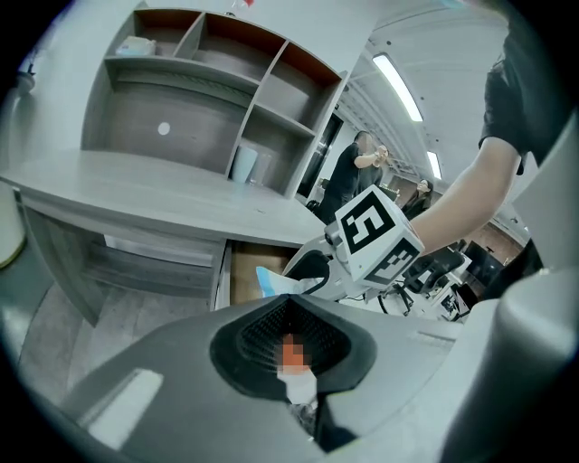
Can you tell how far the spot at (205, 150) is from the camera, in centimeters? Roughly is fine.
45 cm.

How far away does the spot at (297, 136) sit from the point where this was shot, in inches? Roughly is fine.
It's 21 in away.

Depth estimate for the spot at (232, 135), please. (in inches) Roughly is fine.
About 18 in from the camera.

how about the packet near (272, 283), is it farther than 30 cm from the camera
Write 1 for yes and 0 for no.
0

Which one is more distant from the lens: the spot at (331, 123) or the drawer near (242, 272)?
That would be the spot at (331, 123).

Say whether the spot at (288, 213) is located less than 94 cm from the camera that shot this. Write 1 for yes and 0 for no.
1

